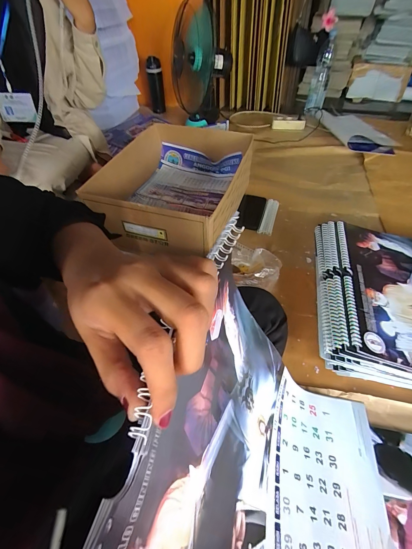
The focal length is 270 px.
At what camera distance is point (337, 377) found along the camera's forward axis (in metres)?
0.524

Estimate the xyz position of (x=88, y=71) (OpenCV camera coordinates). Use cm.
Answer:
(-36.8, -63.5, 84.4)

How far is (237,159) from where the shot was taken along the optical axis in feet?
2.981

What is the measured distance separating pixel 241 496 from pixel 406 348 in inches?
15.85

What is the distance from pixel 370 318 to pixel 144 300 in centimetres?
53.0

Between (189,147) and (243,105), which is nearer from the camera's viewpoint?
(189,147)

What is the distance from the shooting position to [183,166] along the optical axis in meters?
0.994

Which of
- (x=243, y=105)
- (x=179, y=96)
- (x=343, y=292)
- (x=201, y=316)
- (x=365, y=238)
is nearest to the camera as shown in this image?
(x=201, y=316)

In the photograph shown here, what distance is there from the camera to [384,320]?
53.7cm

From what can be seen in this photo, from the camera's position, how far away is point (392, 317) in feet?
1.779

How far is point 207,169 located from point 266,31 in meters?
0.804

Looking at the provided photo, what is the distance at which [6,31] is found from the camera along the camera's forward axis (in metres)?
0.743

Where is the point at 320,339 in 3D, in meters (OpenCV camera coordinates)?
(0.224, 0.127, 0.526)

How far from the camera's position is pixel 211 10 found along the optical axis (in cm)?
122.4

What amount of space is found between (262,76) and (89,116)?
2.895 ft

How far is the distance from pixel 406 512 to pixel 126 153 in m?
1.076

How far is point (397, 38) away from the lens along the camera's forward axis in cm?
140.0

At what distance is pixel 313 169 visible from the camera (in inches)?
44.94

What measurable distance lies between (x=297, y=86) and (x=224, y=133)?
1081 mm

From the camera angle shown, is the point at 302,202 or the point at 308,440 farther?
the point at 302,202

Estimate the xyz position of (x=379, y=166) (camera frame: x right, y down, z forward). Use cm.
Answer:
(67.6, -42.1, 105.5)

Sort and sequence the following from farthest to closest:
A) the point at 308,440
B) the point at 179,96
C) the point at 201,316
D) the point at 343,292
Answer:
the point at 179,96 > the point at 343,292 > the point at 308,440 > the point at 201,316
